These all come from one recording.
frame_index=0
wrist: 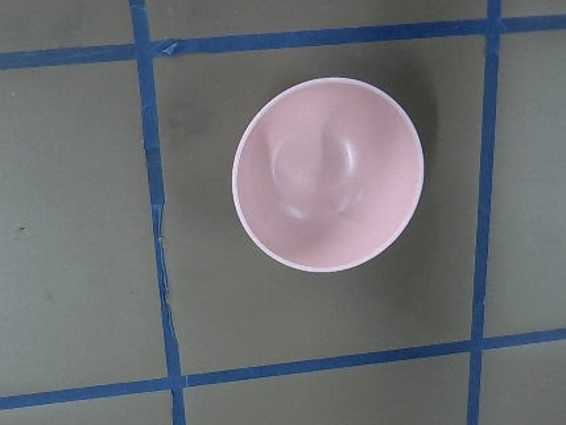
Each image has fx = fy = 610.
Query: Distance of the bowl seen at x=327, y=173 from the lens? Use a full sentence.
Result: In this image, the depth of the bowl seen at x=327, y=173 is roughly 42.8 cm.
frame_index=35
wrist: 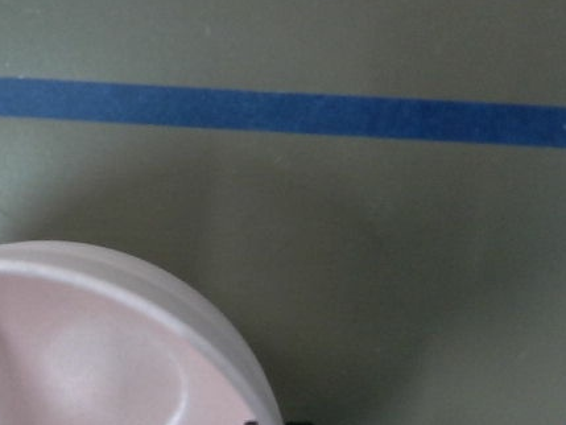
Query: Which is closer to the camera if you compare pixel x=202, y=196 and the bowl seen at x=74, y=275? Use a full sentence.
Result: Of pixel x=202, y=196 and the bowl seen at x=74, y=275, the one in front from the camera's view is the bowl seen at x=74, y=275.
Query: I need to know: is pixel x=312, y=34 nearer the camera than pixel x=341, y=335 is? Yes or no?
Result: yes
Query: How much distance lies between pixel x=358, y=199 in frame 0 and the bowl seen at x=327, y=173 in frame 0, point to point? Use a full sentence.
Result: Going straight from pixel x=358, y=199 in frame 0 to the bowl seen at x=327, y=173 in frame 0 covers 2.8 cm.
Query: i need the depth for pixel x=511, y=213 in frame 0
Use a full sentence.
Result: By my estimate, pixel x=511, y=213 in frame 0 is 46.7 cm from the camera.
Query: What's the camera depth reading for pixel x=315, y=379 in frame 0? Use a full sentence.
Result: The distance between the lens and pixel x=315, y=379 in frame 0 is 46.9 cm.
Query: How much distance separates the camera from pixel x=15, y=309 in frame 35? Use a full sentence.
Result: From where the picture was taken, pixel x=15, y=309 in frame 35 is about 15.9 cm away.
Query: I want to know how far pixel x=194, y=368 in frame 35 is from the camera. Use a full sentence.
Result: From where the picture was taken, pixel x=194, y=368 in frame 35 is about 17.1 cm away.
